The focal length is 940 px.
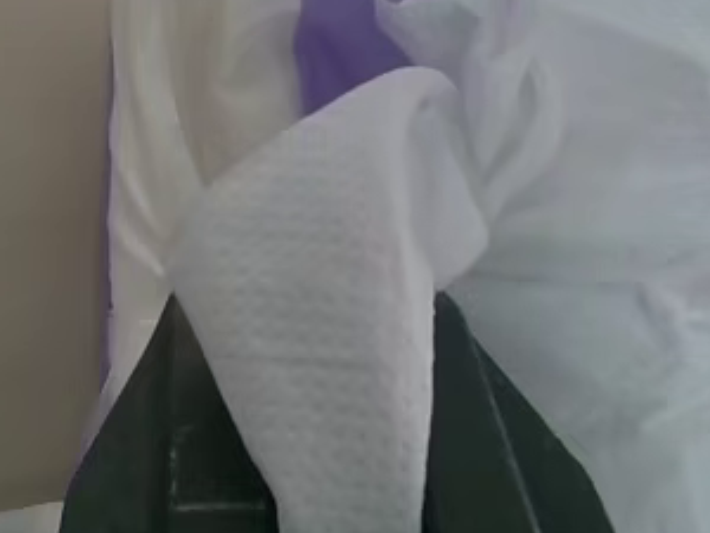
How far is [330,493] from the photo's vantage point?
0.198 feet

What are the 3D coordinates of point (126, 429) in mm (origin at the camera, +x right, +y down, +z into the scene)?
(-16, 11, 64)

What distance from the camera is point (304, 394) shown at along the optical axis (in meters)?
0.061

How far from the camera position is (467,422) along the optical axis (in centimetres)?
6.5

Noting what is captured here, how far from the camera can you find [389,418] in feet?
0.202

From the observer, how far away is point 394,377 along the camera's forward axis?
62mm

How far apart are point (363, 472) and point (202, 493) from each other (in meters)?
0.010

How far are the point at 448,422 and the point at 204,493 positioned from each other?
1.7 centimetres

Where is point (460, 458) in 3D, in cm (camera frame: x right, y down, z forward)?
(0.7, 1.3, 6.3)

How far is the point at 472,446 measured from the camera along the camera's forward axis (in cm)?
6.4

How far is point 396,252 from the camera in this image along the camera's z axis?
0.065m

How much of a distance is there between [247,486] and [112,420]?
0.040ft

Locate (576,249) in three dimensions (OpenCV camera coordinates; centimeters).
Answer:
(2.2, -0.2, 10.1)

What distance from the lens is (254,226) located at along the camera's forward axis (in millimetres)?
64

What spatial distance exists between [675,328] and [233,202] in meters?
0.057

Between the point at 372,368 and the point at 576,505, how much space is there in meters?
0.016

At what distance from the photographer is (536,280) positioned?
10.0cm
